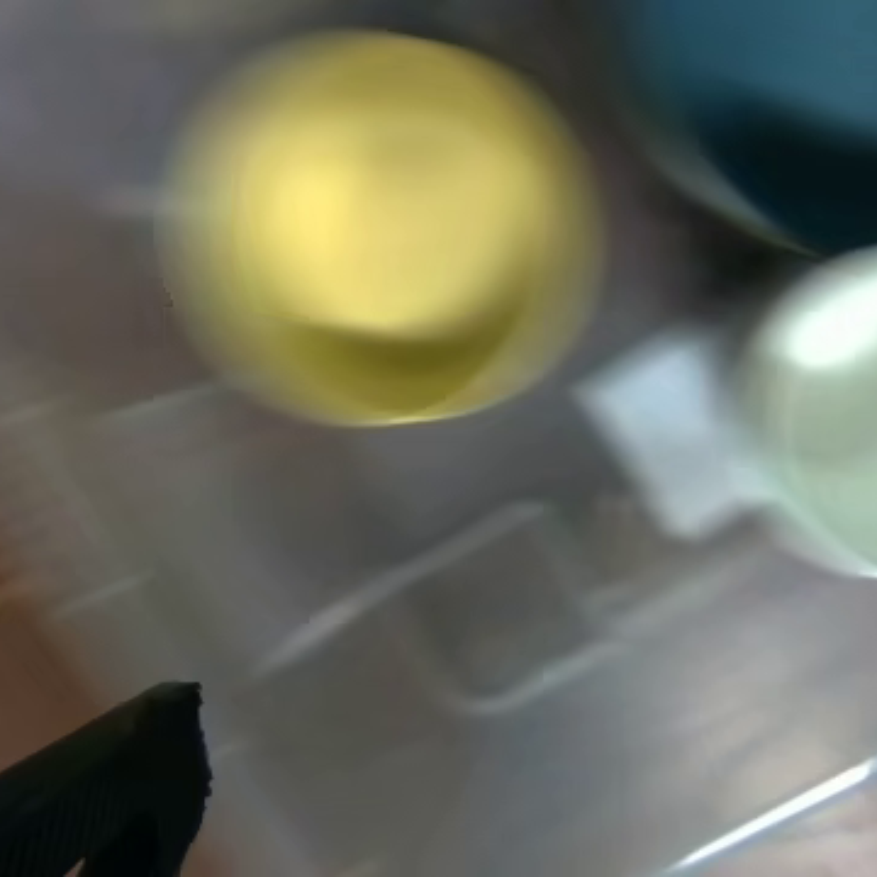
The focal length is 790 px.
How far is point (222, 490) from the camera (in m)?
0.340
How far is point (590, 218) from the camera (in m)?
0.315
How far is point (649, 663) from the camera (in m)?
0.335
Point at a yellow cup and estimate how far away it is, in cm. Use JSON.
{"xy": [383, 242], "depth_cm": 27.8}
